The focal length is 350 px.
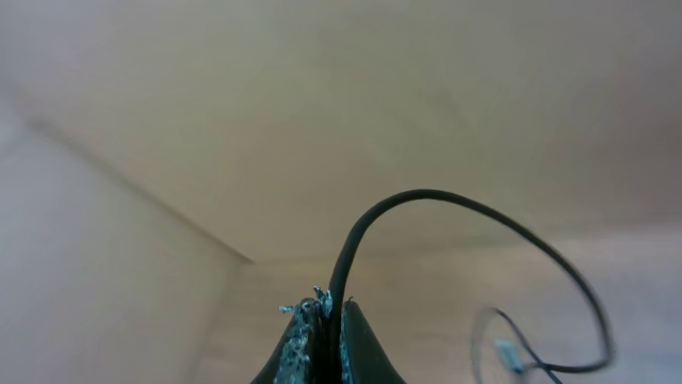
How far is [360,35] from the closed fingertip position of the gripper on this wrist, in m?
0.332

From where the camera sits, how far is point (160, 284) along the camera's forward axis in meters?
0.965

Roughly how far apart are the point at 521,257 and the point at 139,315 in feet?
3.044

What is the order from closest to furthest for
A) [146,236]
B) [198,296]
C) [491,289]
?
[491,289]
[146,236]
[198,296]

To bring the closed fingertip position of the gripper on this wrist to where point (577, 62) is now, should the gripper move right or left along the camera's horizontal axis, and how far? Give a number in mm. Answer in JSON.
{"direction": "right", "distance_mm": 224}

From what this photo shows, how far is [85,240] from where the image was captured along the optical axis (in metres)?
0.861

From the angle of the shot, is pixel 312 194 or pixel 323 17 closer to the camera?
pixel 323 17

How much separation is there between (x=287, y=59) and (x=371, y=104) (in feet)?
0.379

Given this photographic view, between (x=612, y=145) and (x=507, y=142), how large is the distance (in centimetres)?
10.6

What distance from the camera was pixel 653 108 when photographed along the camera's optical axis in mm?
335

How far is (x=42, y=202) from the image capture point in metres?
0.815

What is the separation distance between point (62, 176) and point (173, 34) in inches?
25.54

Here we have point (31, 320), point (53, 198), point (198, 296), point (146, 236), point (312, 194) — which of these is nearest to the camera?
point (312, 194)

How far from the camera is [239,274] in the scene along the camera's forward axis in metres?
1.100

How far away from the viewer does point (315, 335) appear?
0.233 feet

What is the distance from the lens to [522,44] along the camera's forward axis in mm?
322

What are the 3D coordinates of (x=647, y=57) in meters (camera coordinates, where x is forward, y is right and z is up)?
(0.300, 0.271, 0.116)

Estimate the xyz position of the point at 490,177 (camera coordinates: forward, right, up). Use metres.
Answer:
(0.476, 0.211, 0.017)

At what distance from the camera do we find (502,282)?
53.0 centimetres

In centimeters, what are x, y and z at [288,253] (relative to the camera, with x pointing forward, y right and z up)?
(93.4, -13.4, -17.0)

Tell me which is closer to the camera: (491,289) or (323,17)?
(323,17)

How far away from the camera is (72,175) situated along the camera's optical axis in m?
0.862

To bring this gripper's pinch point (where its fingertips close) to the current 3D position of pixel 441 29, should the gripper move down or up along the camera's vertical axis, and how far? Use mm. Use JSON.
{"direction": "up", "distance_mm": 190}

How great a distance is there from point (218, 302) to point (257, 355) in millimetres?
320

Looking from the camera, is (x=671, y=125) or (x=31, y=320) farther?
(x=31, y=320)

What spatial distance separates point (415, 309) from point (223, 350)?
1.919ft

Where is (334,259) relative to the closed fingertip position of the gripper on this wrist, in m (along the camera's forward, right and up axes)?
(0.738, -0.009, -0.132)
